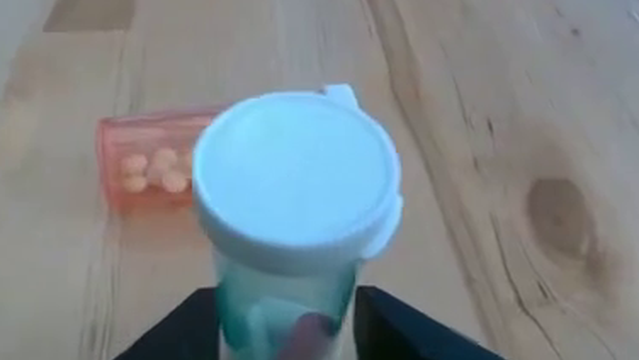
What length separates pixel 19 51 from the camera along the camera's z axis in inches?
6.84

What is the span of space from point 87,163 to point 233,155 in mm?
90

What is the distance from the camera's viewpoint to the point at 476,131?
0.549 ft

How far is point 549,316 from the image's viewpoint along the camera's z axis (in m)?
0.13

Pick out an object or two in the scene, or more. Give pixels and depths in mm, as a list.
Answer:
- red bottle (150, 162): 140 mm
- teal medicine bottle (294, 199): 69 mm

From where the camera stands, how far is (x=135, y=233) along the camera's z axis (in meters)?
0.13

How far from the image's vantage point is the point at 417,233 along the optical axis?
14.1 cm

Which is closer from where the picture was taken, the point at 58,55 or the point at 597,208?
the point at 597,208

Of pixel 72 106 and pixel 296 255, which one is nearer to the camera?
pixel 296 255

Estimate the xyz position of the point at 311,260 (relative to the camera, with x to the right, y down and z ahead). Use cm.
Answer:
(-0.1, 1.0, 6.8)

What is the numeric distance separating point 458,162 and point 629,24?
0.321ft

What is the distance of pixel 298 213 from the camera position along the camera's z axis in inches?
2.69

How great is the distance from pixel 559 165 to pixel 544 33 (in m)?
0.06

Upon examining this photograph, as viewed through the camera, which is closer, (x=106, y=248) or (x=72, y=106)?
(x=106, y=248)

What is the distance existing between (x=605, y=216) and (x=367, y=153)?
0.10 m

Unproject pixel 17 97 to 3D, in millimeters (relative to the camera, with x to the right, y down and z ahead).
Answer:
(-93, -26, 160)

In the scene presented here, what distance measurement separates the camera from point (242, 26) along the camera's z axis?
0.19 m

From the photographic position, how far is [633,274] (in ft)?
0.46
